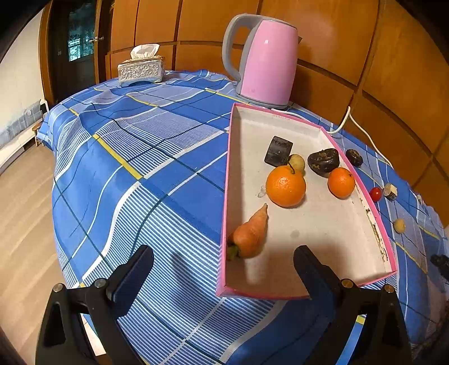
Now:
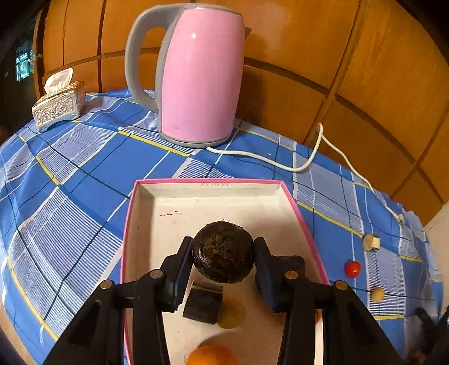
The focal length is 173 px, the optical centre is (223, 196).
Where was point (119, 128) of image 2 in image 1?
[205, 88]
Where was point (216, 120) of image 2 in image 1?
[279, 91]
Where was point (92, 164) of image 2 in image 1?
[187, 101]
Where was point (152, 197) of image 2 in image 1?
[239, 117]
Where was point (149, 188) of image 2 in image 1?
[240, 110]
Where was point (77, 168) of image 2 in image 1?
[174, 102]
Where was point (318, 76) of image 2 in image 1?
[348, 76]
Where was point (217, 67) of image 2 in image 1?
[282, 58]
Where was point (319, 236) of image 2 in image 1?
hidden
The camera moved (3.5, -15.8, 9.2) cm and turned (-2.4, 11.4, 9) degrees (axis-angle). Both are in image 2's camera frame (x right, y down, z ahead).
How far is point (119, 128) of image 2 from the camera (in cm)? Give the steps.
Match in image 1: (205, 88)
Lens distortion: too large to triangulate
Estimated depth: about 28.4 cm
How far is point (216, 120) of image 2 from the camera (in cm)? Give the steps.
Match in image 1: (279, 91)
Lens distortion: too large to triangulate
Estimated depth: about 25.8 cm
